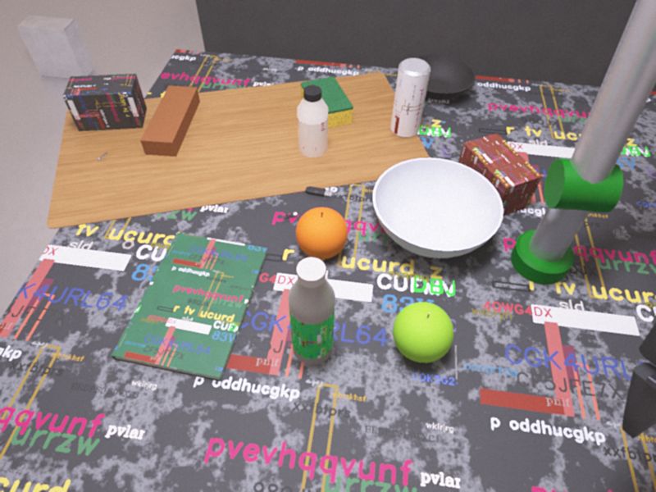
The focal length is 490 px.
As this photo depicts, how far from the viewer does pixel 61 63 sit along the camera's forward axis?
2.32m

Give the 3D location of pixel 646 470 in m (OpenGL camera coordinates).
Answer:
(0.357, -0.251, -0.551)

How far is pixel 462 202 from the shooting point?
2.574 feet

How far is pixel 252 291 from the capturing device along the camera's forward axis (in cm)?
69.4

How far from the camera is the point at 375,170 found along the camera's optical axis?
33.77 inches

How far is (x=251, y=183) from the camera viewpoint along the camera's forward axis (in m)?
0.83

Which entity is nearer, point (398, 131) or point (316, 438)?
point (316, 438)

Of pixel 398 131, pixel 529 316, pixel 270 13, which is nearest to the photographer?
pixel 529 316

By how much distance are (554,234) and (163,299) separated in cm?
53.3

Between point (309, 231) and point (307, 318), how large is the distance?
7.00 inches

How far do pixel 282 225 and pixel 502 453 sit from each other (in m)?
0.44

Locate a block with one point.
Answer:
[170,121]

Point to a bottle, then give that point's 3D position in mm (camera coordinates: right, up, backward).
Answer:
(312,312), at (-17, -72, -533)

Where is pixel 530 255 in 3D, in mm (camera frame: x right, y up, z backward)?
(287, -13, -699)

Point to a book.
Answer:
[193,307]

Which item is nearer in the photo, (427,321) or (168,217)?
(427,321)

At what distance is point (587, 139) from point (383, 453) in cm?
42.5

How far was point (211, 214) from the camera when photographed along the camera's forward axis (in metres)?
0.79

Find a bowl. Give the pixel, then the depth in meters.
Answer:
(447, 76), 1.036 meters

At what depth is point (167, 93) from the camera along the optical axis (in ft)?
3.09

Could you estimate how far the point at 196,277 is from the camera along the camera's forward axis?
2.280 feet
